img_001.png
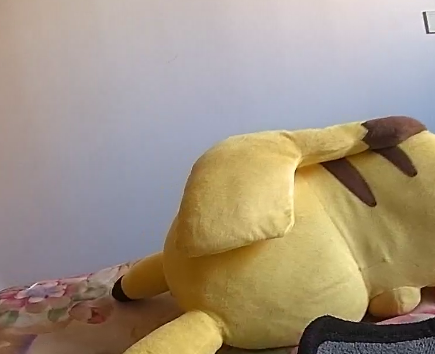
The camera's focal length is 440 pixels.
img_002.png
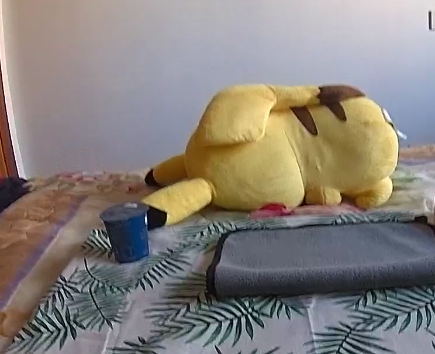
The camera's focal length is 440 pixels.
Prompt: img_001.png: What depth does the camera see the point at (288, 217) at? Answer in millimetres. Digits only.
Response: 413

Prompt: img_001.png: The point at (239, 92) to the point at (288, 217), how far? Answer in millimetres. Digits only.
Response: 1080

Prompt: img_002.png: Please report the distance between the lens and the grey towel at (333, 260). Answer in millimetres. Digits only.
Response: 491

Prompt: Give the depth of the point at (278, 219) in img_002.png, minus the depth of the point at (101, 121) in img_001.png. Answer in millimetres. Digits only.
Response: -812

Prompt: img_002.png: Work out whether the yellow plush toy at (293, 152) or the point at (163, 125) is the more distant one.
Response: point at (163, 125)

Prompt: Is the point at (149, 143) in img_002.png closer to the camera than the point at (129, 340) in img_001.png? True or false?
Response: false

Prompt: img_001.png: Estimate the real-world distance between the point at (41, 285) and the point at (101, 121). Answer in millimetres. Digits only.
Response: 821

